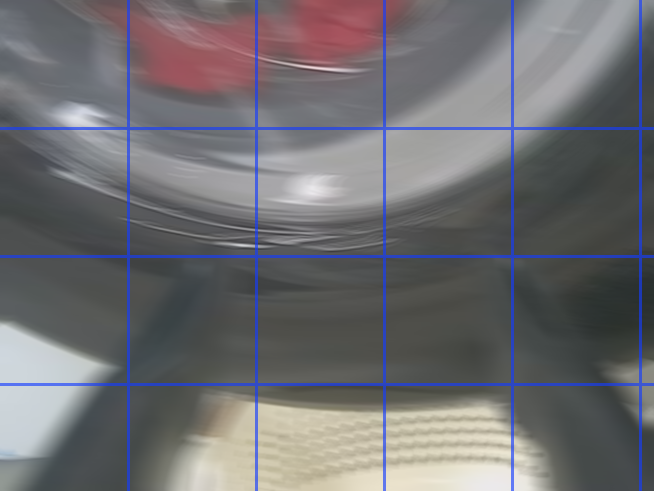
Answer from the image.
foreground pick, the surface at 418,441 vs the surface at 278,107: The surface at 278,107.
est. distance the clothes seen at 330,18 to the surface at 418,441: 0.36 m.
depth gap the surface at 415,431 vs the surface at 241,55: 0.16 m.
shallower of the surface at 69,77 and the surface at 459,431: The surface at 69,77.
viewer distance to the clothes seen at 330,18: 0.36 m.
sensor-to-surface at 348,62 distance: 0.37 m.
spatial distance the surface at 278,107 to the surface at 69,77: 0.11 m.
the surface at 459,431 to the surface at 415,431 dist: 0.04 m.
